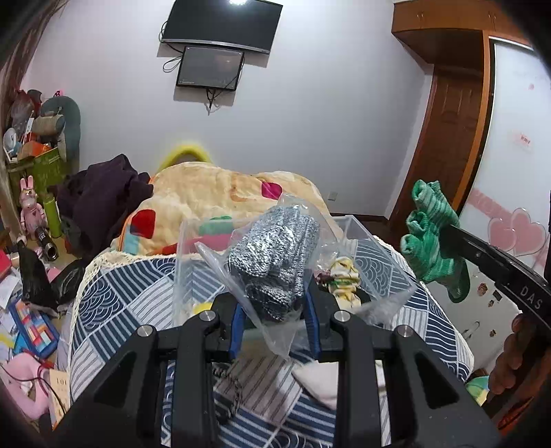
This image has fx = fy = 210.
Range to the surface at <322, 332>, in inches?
2.9 inches
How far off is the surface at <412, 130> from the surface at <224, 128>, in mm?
1962 millimeters
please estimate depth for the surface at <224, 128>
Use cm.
133.6 centimeters
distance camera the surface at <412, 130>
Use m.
1.819 meters
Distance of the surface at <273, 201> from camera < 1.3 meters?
yes
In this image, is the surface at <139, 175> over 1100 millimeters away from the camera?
no
